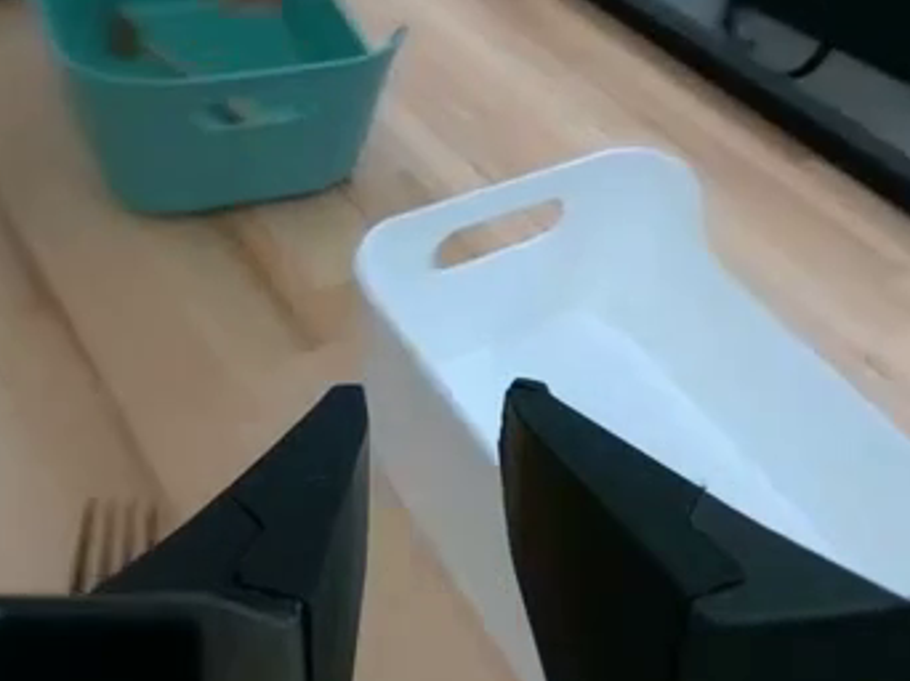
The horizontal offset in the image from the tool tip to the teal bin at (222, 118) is 0.06 metres left.
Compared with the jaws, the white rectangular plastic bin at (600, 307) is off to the right.
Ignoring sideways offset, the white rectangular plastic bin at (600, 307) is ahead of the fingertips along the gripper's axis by 0.23 metres.
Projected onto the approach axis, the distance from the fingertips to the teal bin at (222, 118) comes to 0.24 metres.
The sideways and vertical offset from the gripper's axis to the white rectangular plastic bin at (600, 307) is 0.09 metres right and 0.09 metres down.
